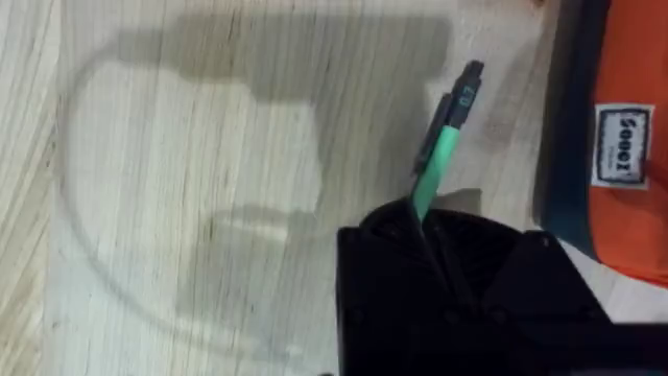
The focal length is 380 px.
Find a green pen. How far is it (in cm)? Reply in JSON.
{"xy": [455, 103], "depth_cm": 19.1}
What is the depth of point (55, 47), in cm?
18.0
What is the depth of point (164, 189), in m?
0.198
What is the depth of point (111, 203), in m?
0.198
